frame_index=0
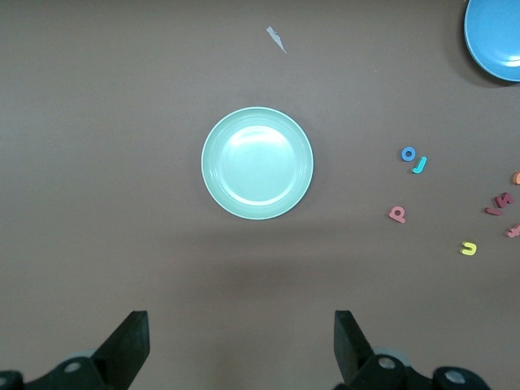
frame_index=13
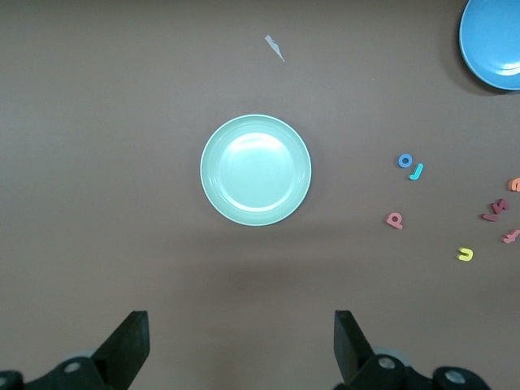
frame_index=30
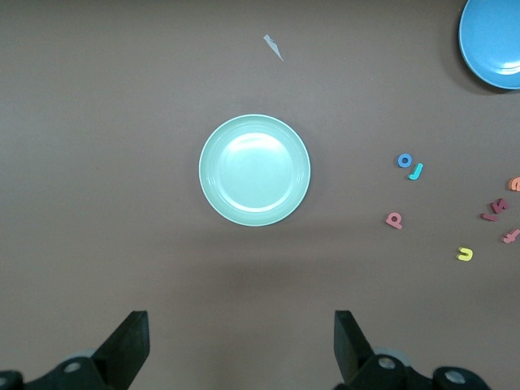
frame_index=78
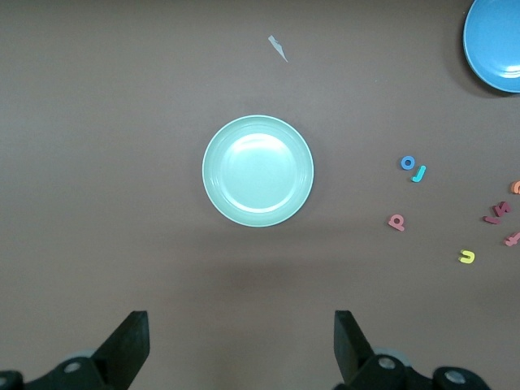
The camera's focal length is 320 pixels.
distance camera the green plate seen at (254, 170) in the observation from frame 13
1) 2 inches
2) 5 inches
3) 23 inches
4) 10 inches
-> 3)
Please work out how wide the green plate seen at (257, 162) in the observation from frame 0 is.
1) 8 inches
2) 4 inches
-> 1)
